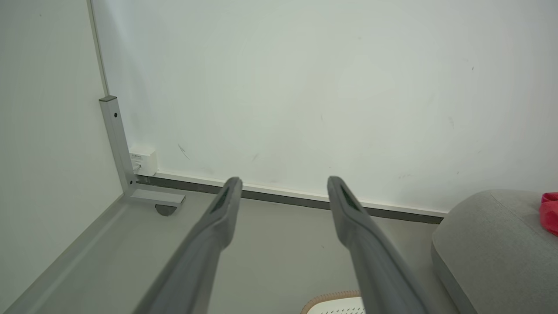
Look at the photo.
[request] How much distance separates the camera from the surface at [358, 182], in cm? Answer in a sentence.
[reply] From the lens, the surface at [358, 182] is about 81.6 cm away.
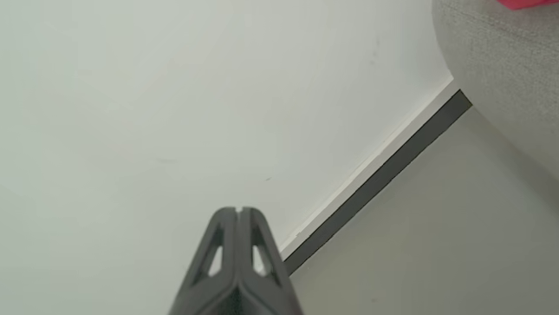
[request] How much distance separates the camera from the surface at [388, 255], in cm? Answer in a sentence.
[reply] From the lens, the surface at [388, 255] is about 74.3 cm away.
